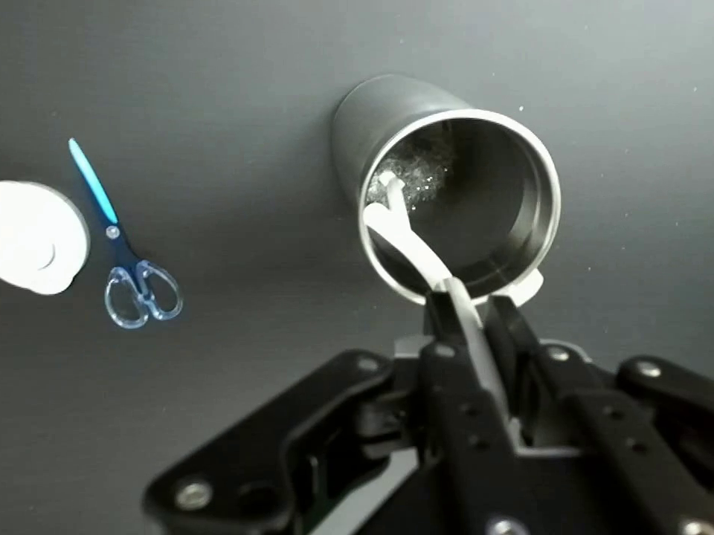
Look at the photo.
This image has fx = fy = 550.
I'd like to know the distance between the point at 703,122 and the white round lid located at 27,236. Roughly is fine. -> Between the point at 703,122 and the white round lid located at 27,236, the distance is 554 mm.
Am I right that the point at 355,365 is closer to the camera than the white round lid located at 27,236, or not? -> yes
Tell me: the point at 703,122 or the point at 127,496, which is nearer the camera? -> Of the point at 703,122 and the point at 127,496, the one in front from the camera's view is the point at 703,122.
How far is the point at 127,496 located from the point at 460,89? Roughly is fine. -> distance from the point at 127,496 to the point at 460,89 is roughly 500 mm
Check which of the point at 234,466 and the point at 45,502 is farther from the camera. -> Of the point at 234,466 and the point at 45,502, the more remote from the camera is the point at 45,502.
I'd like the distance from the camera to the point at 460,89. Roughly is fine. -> Measured from the camera, the point at 460,89 is 425 mm away.
